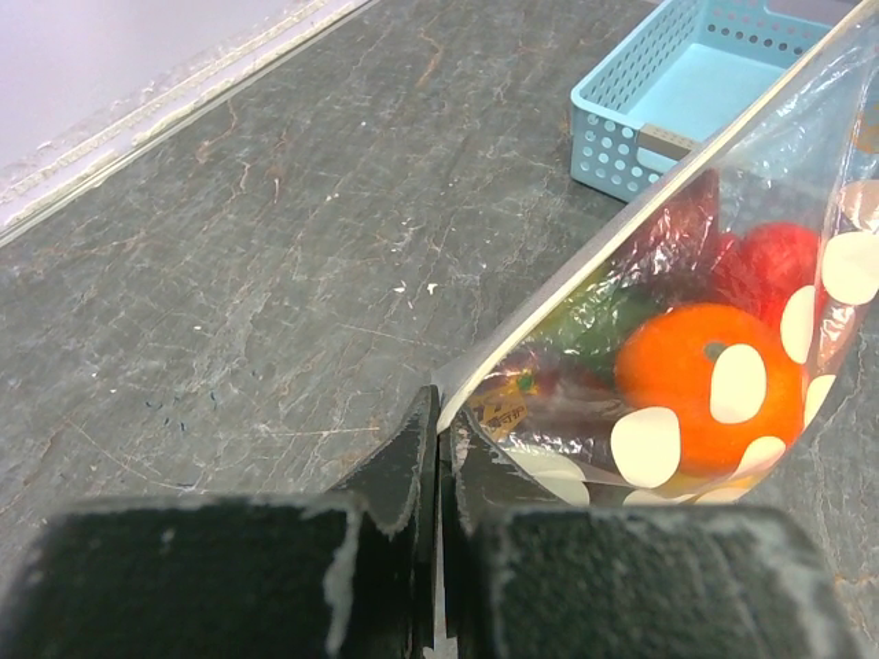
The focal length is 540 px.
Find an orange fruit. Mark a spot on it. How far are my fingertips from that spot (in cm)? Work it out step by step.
Where the fingertips would meet: pixel (439, 398), depth ≈ 14.9 cm
Orange fruit: pixel (706, 363), depth ≈ 20.0 cm
Forward = object depth - fingertip depth = 20.0 - 14.9 = 5.1 cm
Right of the fingertips ≈ 9.9 cm
Down from the fingertips ≈ -0.6 cm
Total distance = √(forward² + right² + down²) = √(5.1² + 9.9² + (-0.6)²) = 11.2 cm
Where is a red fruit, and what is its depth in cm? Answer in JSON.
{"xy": [771, 264], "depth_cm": 22.2}
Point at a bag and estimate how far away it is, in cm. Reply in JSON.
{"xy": [661, 374], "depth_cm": 20.1}
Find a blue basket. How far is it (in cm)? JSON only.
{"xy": [701, 58], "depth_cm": 56.7}
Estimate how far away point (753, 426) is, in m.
0.196
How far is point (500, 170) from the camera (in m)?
0.490
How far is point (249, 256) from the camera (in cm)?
44.9
